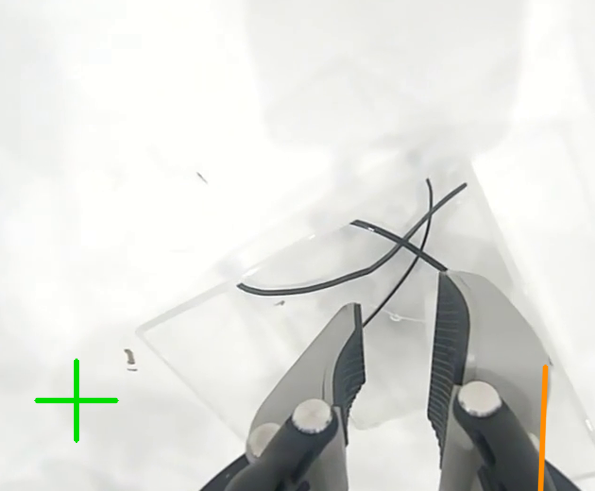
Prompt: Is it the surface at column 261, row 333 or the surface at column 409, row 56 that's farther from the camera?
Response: The surface at column 261, row 333.

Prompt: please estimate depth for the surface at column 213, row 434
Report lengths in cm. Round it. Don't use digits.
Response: Twenty centimetres.

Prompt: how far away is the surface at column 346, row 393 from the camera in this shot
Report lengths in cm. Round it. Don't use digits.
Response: Ten centimetres.

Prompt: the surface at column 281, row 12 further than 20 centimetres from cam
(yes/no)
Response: No.

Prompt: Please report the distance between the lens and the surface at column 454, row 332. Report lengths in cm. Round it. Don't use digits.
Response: Nine centimetres.

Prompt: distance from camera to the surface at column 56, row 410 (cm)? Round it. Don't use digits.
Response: Twenty-two centimetres.

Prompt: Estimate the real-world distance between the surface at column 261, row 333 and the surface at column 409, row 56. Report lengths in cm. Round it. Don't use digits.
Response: Eleven centimetres.

